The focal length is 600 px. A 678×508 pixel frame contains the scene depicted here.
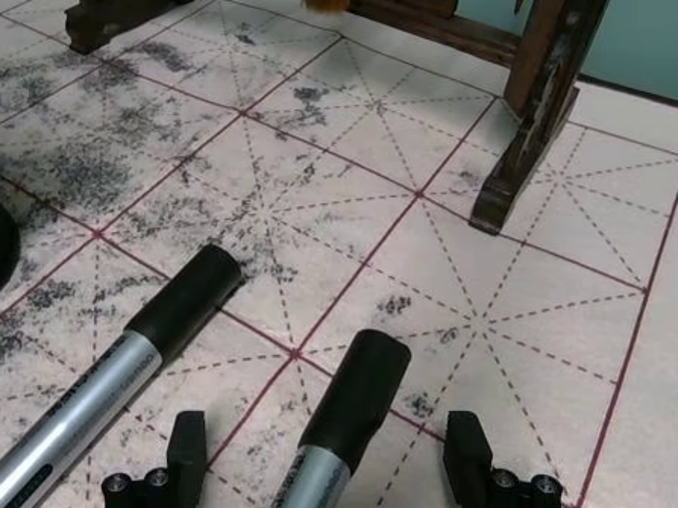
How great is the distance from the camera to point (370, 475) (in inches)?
7.29

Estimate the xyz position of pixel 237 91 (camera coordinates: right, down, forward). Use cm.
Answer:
(-5.4, -8.7, 31.4)

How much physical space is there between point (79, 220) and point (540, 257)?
0.193m

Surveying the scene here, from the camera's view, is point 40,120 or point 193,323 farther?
point 40,120

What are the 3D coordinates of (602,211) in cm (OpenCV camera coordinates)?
(11.6, -1.9, 27.0)

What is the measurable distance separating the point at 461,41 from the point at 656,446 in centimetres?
17.3

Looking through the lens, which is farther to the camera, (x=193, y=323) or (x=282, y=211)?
(x=282, y=211)

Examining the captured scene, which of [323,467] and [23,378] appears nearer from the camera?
[323,467]

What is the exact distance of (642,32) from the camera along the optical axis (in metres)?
0.328

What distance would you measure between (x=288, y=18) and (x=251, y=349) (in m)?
0.240

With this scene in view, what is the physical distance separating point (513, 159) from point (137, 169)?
0.165m

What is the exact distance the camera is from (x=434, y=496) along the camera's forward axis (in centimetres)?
18.2

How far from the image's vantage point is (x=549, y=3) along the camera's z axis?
0.228m

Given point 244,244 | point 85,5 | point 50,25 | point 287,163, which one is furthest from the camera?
point 50,25

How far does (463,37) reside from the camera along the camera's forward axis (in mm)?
260

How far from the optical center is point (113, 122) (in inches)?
11.47

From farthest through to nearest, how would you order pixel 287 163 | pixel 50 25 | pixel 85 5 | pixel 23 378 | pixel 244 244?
pixel 50 25 > pixel 85 5 > pixel 287 163 > pixel 244 244 > pixel 23 378

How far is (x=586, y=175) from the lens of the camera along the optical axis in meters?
0.288

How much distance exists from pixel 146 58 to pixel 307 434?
248 mm

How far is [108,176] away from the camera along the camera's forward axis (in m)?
0.265

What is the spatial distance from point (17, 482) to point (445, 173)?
0.210m

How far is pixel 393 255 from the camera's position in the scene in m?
0.245

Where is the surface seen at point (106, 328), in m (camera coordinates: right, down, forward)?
(-0.084, 0.027, 0.212)
